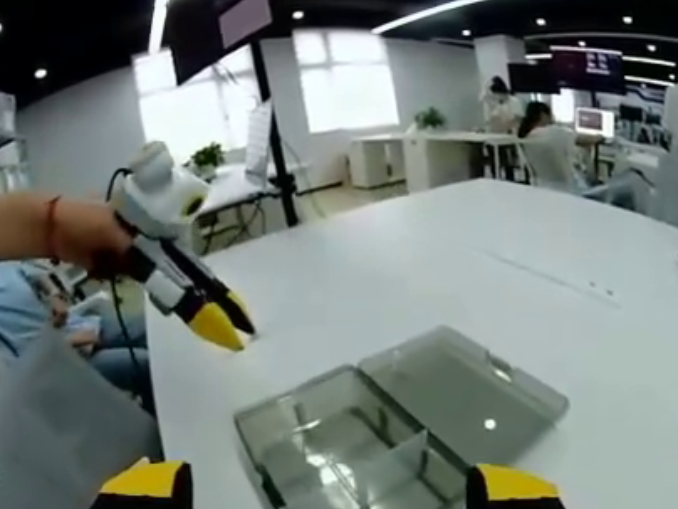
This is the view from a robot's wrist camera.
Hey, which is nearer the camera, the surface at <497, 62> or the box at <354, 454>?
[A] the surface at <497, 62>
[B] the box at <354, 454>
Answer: B
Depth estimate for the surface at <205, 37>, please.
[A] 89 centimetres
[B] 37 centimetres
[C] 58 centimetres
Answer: A
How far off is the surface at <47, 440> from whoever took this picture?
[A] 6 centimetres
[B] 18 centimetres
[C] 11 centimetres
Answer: B
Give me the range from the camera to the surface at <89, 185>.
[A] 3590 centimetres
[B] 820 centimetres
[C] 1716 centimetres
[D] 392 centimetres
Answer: D
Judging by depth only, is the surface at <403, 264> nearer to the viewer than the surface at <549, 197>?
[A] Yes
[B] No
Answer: A
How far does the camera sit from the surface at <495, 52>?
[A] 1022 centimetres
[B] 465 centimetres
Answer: B
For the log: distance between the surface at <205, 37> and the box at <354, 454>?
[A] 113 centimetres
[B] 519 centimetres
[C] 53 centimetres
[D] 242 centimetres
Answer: A
